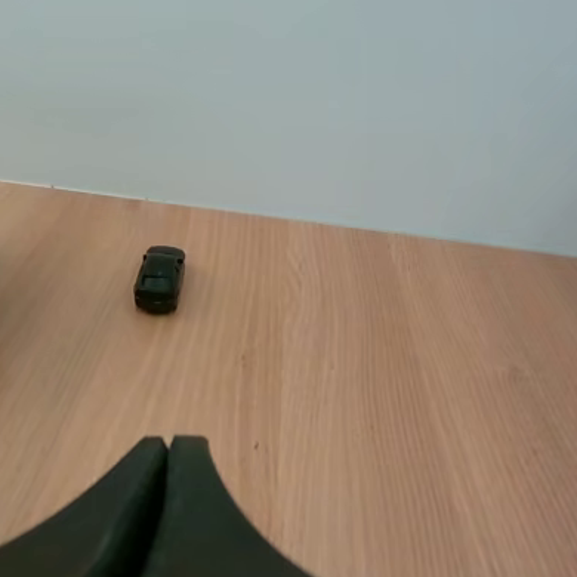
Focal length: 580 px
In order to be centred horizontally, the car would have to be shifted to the right.
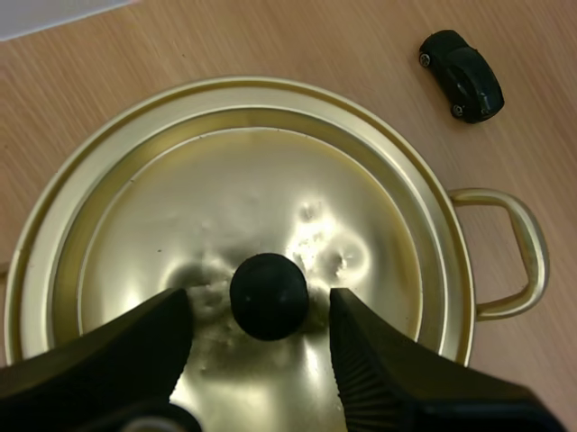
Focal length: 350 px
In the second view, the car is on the right.
